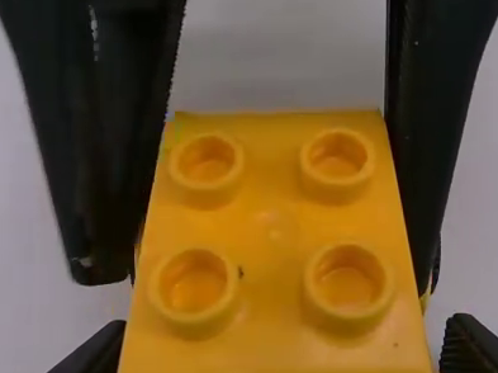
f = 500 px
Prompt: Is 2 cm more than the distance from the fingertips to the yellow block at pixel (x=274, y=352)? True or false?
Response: False

